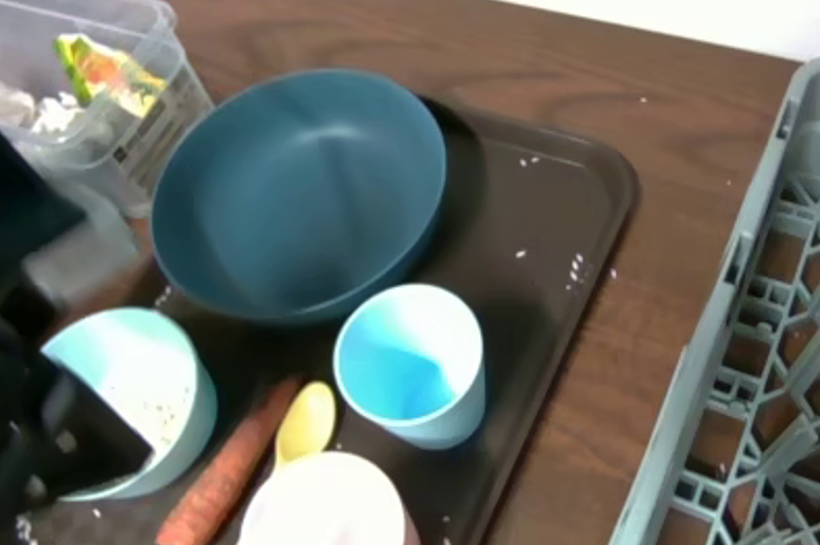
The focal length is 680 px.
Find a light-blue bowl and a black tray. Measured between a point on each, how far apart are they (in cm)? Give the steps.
Light-blue bowl: pixel (127, 350), depth ≈ 43.5 cm
Black tray: pixel (540, 196), depth ≈ 47.4 cm
Difference across the image ≈ 28.9 cm
Depth difference = 47.4 - 43.5 = 3.9 cm
Straight-line distance = sqrt(difference across the image^2 + depth difference^2) = sqrt(28.9^2 + 3.9^2) = 29.2 cm
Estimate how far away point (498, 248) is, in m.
0.460
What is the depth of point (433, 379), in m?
0.400
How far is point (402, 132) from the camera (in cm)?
47.5
